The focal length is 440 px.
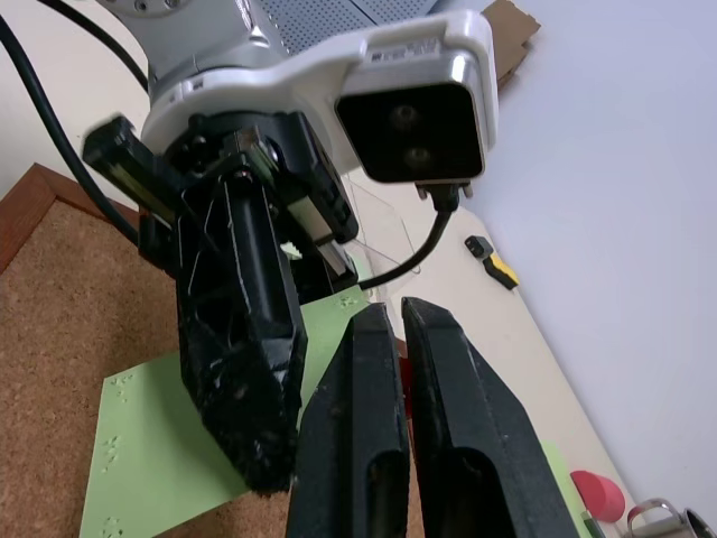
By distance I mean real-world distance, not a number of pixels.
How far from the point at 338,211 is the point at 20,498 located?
0.14 metres

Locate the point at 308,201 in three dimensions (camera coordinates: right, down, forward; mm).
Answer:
(-12, -19, 124)

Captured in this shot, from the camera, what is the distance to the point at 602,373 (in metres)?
0.62

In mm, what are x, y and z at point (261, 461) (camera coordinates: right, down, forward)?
(-17, 37, 83)

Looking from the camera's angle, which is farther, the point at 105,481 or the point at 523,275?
the point at 523,275

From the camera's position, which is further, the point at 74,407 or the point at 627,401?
the point at 627,401

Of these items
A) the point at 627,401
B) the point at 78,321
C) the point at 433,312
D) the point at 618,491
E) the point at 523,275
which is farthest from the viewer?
the point at 523,275

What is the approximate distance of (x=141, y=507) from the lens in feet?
0.32

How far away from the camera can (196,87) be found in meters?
0.13

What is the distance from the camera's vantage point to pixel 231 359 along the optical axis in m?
0.09

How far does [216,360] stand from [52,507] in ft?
0.38

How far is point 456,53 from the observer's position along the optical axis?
0.372 feet

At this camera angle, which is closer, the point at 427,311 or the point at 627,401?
the point at 427,311

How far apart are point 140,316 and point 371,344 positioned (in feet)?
0.61

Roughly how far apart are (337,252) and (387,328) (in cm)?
7.0

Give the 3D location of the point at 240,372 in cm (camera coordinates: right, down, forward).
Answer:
(-2.3, 2.1, 8.9)

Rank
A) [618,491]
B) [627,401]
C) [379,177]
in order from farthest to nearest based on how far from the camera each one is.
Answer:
[627,401] → [618,491] → [379,177]

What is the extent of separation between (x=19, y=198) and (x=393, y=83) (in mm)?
207

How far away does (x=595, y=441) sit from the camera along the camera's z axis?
56.2cm

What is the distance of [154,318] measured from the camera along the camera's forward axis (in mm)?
230

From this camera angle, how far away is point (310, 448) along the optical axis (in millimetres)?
61

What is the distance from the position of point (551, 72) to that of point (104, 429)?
97.3 centimetres

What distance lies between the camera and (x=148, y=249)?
120mm
